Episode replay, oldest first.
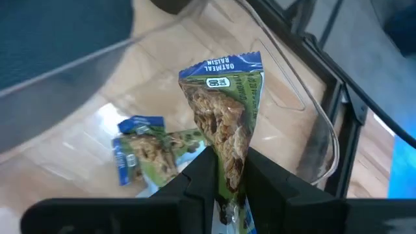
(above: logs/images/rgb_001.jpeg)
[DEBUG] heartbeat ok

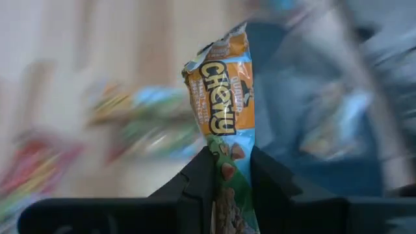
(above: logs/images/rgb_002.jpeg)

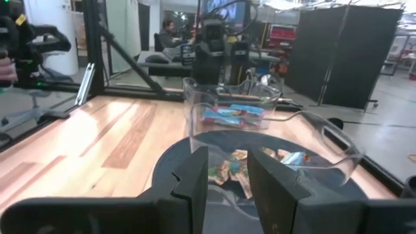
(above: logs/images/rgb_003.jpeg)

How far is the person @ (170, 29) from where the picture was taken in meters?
approximately 4.166 m
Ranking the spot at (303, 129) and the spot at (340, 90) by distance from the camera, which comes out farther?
the spot at (340, 90)
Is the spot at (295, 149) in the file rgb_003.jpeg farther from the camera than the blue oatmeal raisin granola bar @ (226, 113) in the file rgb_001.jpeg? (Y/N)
Y
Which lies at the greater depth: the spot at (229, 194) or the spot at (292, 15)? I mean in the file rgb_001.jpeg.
the spot at (292, 15)
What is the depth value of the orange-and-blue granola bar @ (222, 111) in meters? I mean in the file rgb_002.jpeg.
approximately 0.092 m
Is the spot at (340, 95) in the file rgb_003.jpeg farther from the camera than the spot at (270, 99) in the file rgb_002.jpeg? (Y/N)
Y
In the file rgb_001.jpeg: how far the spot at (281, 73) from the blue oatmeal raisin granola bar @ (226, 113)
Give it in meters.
approximately 0.261 m
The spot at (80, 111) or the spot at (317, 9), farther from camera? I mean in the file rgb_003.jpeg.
the spot at (317, 9)
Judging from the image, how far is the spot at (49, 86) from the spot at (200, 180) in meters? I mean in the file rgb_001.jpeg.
approximately 0.193 m
